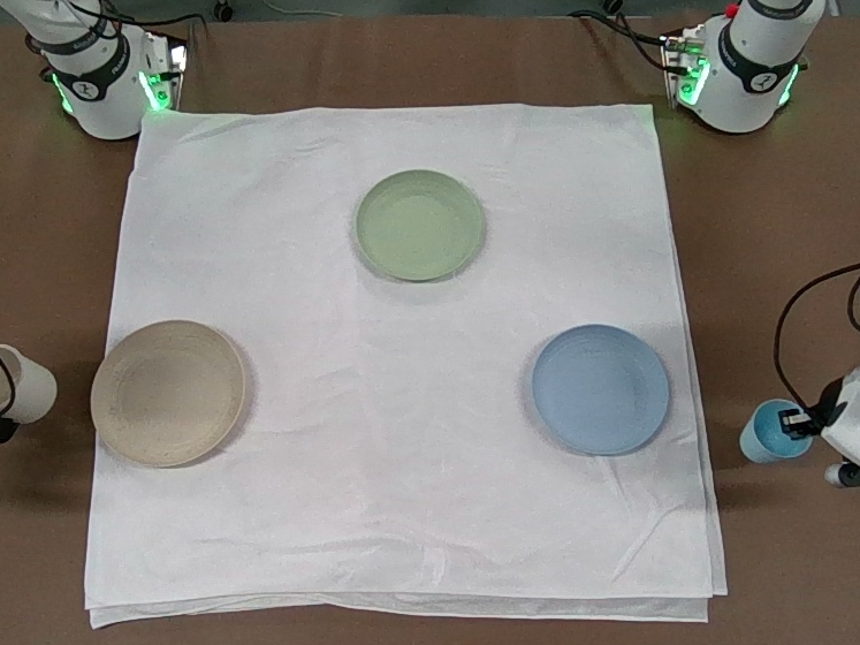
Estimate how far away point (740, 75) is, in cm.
117.2
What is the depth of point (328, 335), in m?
1.151
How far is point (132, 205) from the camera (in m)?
1.232
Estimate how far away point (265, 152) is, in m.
1.254
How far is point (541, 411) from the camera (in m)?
1.091
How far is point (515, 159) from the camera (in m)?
1.260
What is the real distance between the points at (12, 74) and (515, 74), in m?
0.890
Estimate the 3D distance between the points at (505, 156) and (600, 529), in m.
0.622
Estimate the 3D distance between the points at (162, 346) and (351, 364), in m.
0.288
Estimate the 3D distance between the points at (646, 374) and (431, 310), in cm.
33.4
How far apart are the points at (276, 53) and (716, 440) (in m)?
0.984
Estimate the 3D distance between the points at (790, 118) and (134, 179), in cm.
110.0
